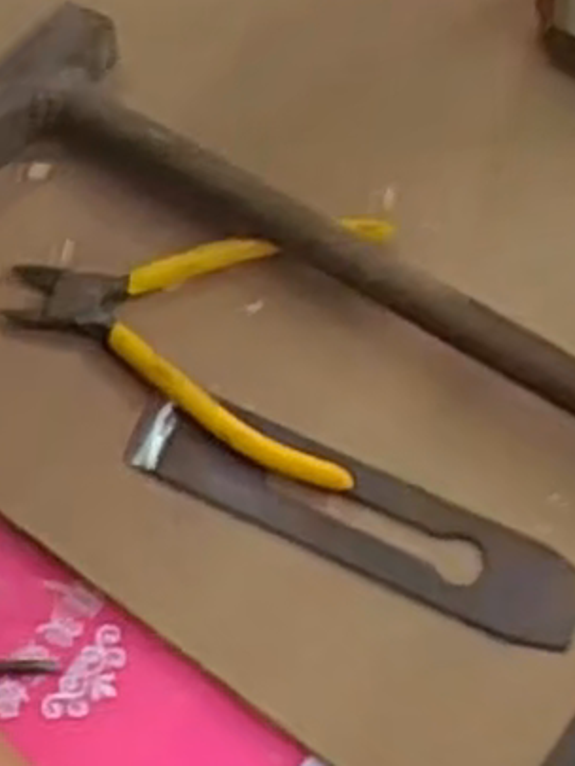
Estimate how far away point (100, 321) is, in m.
0.537
